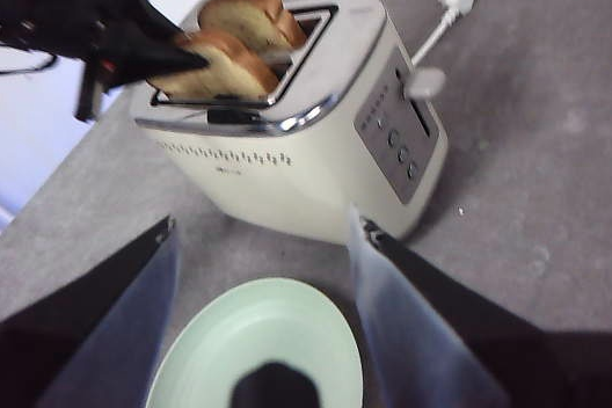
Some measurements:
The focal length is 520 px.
How far away from the viewer does the plate @ (224, 340) sit?
49.4cm
How far away from the viewer does the toaster @ (292, 165) sit?
38.8cm
the move, not forward, that aims the claw at the plate @ (224, 340)?
left: 3.9cm / down: 29.3cm
Figure out whether the toaster @ (292, 165) lies left or right of the hand.
right
